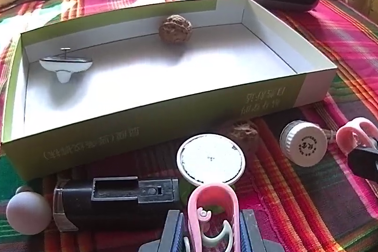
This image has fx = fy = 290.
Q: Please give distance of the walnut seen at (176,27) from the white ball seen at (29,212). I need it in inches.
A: 7.8 inches.
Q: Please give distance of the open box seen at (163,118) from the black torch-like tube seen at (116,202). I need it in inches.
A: 2.4 inches.
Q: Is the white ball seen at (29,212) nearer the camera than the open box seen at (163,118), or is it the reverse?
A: The white ball.
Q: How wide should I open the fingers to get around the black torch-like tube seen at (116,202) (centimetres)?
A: 2.6 centimetres.
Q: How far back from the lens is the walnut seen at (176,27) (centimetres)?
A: 24.7 centimetres.
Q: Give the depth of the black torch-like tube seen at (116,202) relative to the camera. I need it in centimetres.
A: 13.1 centimetres.
